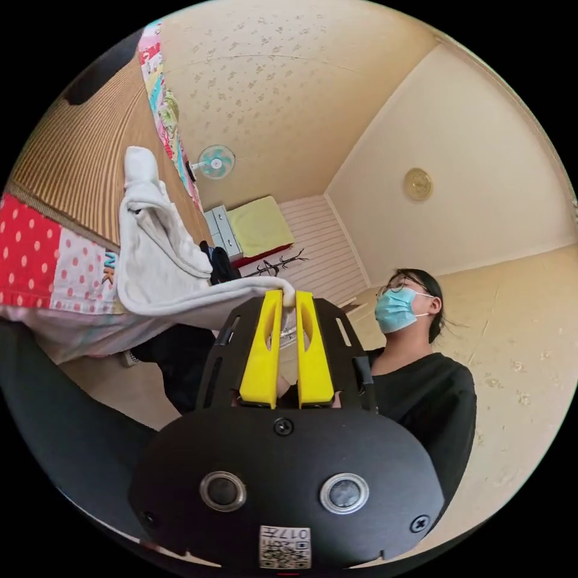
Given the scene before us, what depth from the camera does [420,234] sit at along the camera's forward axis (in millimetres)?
2068

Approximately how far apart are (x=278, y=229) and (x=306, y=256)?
2.765ft

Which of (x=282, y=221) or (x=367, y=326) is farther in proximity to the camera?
(x=282, y=221)

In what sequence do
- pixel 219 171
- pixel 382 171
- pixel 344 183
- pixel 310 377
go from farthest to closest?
pixel 344 183 → pixel 382 171 → pixel 219 171 → pixel 310 377

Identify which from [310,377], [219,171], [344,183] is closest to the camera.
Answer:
[310,377]

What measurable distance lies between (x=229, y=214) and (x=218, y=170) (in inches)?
52.40

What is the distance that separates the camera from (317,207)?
3592 millimetres

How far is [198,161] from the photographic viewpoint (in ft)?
4.440

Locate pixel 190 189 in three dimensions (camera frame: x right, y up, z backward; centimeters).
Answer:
(-93.5, 97.4, -123.5)

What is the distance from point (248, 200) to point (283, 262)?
137.1cm

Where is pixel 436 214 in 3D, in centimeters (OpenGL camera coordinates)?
(200.5, 111.6, -168.4)

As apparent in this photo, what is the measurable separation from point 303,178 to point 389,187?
156.9 cm

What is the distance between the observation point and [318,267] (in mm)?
3514

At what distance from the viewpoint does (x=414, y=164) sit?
5.118ft

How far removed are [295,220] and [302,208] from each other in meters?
0.382

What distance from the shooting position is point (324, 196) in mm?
3647

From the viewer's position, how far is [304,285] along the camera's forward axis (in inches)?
134.70

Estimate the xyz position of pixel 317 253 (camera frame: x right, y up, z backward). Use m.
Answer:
(0.553, 0.877, -3.522)

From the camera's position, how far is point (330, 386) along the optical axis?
65 mm

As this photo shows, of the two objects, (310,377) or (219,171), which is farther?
(219,171)

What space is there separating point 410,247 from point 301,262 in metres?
2.070

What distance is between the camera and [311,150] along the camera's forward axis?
211.6 centimetres
